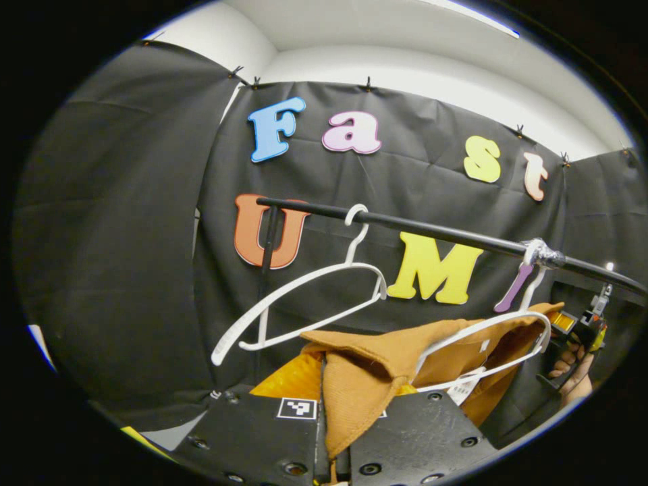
The segment joining the black rail at (444,235) and the spot at (167,168) has a length of 88 cm.
The spot at (518,281) lies at roughly 59 cm from the camera.
Of the spot at (397,123) and the black rail at (444,235), the one with the larger depth is the spot at (397,123).
Seen from the camera, the spot at (167,168) lies at a depth of 61 cm.
The actual distance between the spot at (408,121) and the spot at (518,281) is close to 86 cm.
As far as I can tell, the spot at (408,121) is 69 cm from the camera.
